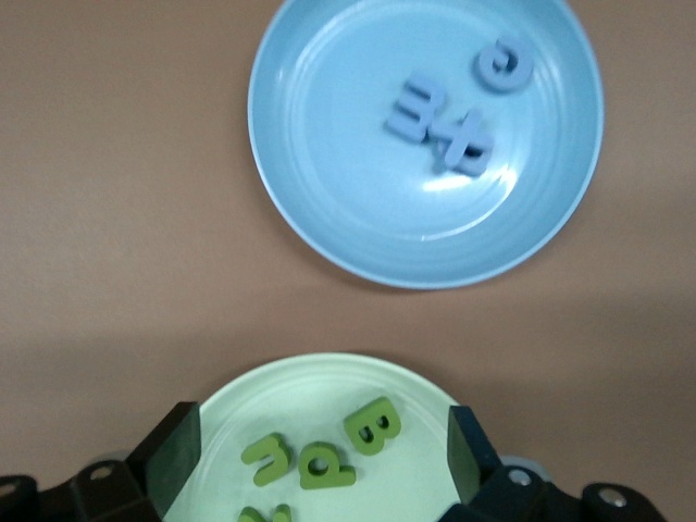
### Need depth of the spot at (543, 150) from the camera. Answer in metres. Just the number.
0.247

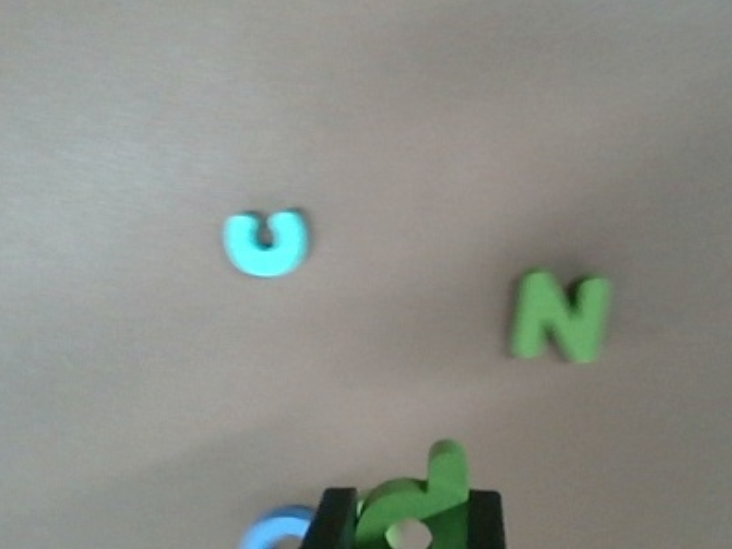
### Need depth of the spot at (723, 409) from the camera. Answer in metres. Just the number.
0.261

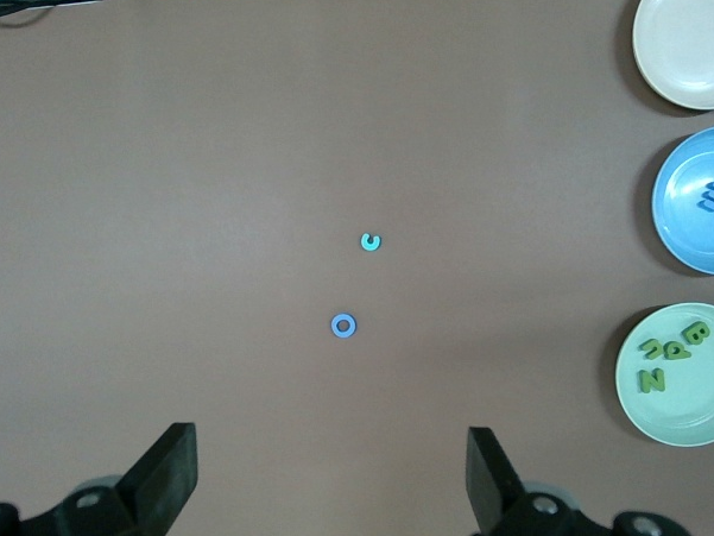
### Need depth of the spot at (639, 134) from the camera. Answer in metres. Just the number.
0.627

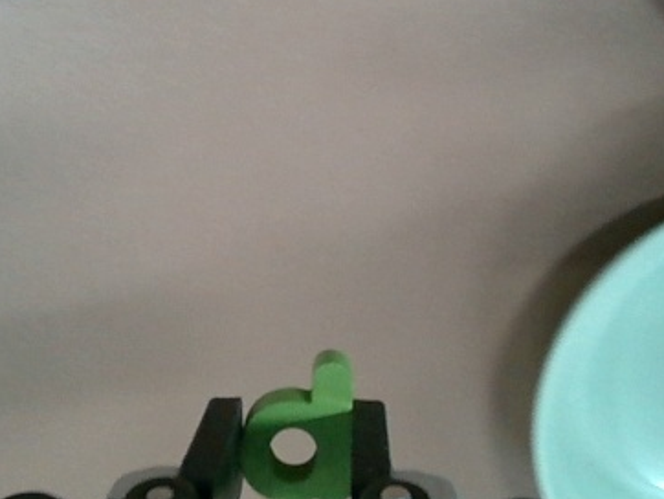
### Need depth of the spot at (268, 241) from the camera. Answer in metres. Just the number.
0.292

